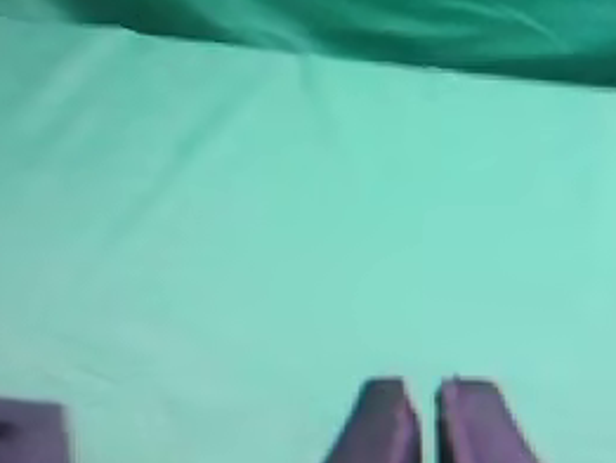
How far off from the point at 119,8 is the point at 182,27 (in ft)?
0.164

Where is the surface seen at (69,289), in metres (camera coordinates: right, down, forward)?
(-0.109, 0.026, 0.556)

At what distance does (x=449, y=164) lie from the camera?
2.115 feet

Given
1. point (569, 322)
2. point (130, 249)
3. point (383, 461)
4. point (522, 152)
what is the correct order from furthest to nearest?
point (522, 152)
point (130, 249)
point (569, 322)
point (383, 461)

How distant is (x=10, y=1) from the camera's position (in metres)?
0.877

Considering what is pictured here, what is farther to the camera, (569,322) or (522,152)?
(522,152)

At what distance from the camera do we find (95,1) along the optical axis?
0.865 meters

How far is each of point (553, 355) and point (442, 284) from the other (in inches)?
2.78

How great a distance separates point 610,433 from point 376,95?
33.3cm

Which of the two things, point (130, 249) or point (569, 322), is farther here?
point (130, 249)

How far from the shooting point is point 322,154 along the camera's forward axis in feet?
2.171

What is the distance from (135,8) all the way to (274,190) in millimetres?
292

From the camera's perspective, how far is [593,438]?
1.463 feet

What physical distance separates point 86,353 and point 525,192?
24.3 centimetres

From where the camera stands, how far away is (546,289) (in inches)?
21.03

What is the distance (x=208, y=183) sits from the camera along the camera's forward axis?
25.09 inches

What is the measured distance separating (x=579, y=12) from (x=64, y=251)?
0.369 metres

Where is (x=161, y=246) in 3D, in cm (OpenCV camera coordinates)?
(-7.1, 0.7, 58.2)

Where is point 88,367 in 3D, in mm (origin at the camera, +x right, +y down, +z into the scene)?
(-90, 56, 503)

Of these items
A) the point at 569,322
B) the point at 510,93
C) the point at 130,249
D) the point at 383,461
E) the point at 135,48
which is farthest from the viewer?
the point at 135,48

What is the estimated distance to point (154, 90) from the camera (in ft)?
2.437

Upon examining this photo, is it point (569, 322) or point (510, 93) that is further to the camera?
point (510, 93)

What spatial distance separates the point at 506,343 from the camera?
50.0cm
